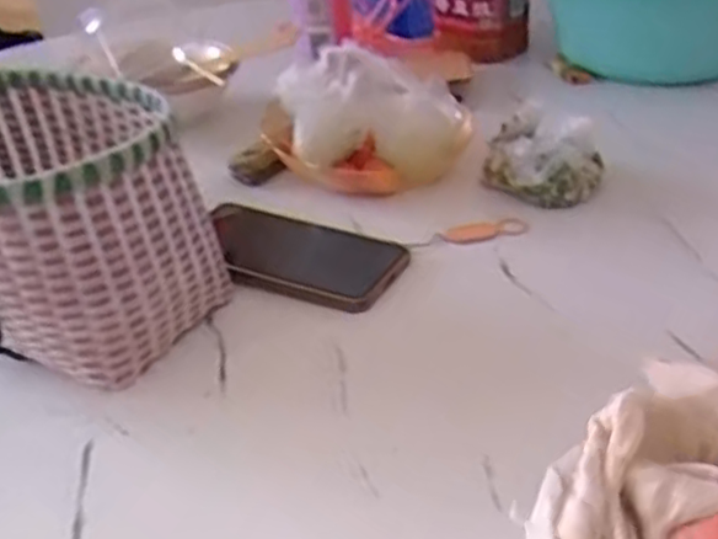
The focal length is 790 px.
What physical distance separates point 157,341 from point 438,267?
190mm

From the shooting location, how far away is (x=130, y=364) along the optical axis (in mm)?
472

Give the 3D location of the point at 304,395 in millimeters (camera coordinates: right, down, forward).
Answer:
(-30, 71, 449)

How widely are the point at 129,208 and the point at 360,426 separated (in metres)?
0.17

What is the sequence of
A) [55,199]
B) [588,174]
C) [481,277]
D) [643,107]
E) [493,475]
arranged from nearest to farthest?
[493,475], [55,199], [481,277], [588,174], [643,107]

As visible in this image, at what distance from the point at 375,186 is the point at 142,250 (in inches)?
8.91

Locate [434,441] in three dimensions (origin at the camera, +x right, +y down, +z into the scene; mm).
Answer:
(40, 91, 413)

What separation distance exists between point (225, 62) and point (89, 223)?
453 millimetres

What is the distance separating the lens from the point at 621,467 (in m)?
0.30

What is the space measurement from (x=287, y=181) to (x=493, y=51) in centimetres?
39.8

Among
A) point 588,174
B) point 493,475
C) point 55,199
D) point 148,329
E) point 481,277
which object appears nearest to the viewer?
point 493,475

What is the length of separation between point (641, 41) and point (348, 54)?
0.41 meters

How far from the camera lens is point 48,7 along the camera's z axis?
2.21 meters

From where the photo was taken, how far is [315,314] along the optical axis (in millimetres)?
518

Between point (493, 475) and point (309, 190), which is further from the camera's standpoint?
point (309, 190)

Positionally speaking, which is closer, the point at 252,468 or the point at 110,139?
the point at 252,468

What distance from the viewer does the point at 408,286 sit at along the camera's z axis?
53.2cm

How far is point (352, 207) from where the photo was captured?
63.8 cm

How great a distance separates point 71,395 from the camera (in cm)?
47.3

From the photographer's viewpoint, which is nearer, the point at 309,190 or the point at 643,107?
the point at 309,190

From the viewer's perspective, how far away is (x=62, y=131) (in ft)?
1.95

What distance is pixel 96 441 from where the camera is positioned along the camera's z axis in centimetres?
43.3

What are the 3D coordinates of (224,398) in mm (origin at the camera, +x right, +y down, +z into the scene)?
(-74, 73, 456)
